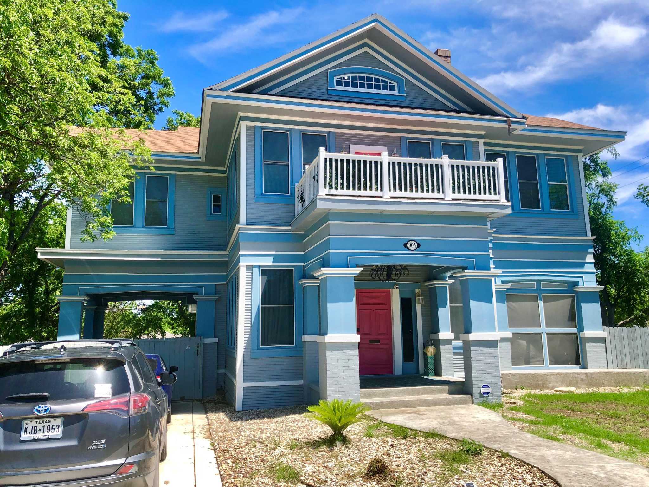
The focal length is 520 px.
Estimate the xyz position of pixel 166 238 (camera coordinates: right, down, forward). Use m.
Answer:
(-4.76, -0.14, 15.80)

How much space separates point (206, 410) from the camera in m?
12.3

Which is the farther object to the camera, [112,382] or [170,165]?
[170,165]

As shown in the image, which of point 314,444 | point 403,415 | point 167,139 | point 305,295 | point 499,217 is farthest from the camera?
point 167,139

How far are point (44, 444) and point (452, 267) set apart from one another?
33.0 ft

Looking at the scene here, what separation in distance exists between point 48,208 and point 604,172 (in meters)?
23.2

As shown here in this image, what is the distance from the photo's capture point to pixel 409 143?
45.8 ft

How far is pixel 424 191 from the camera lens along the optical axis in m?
11.1

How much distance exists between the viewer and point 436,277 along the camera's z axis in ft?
45.1

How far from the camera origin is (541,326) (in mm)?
14703

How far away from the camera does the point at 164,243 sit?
51.8 feet

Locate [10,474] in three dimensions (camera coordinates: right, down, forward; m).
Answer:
(-2.61, 1.92, 4.36)

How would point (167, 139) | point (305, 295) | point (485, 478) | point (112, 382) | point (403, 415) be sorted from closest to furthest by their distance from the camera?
point (112, 382) → point (485, 478) → point (403, 415) → point (305, 295) → point (167, 139)

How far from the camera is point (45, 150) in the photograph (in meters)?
11.5

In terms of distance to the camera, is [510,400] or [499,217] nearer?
[510,400]

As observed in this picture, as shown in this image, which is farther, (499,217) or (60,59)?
(499,217)

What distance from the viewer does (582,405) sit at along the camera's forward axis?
10820 mm

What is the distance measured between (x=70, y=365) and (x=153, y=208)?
457 inches

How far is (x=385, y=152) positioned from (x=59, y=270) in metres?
20.2

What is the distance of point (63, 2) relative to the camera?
13617mm

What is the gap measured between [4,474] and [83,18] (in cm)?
1246

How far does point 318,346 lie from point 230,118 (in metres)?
6.22

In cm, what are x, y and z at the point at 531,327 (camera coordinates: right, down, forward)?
(581, 236, 1466)
